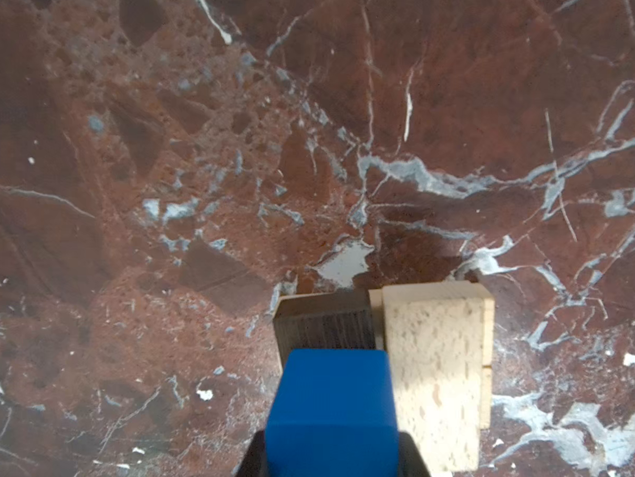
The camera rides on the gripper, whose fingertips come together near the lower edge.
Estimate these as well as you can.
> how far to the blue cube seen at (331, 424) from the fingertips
About 2.1 centimetres
